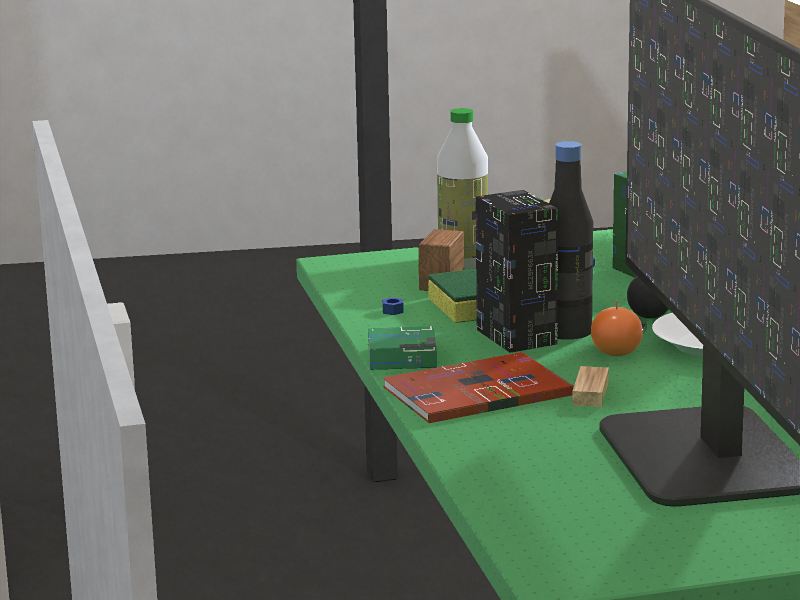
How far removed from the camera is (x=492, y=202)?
2.288 m

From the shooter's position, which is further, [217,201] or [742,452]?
[217,201]

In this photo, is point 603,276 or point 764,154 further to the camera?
point 603,276

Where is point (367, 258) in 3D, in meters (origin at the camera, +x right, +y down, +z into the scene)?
(-0.044, -0.056, 2.651)

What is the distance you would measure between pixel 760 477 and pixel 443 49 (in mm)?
3953

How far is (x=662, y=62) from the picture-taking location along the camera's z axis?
2013 millimetres

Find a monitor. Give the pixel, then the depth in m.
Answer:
(715, 246), 1.891 m

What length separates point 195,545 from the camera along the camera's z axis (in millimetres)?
3964

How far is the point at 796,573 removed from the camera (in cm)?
174.8

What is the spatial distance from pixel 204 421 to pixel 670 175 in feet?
8.884

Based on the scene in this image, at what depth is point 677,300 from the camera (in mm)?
2025

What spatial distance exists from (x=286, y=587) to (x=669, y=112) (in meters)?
1.990

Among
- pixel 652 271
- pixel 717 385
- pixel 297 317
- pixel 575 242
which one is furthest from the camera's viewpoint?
pixel 297 317

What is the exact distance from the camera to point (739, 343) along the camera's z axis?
184.4 cm

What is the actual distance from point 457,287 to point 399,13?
3388 mm

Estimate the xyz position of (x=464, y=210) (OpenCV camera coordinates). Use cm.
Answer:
(8.5, -11.7, 257.0)

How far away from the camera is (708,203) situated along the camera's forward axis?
190.2 centimetres

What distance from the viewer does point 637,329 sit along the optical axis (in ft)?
7.392

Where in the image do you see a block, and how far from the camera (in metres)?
[590,386], 2.139 metres
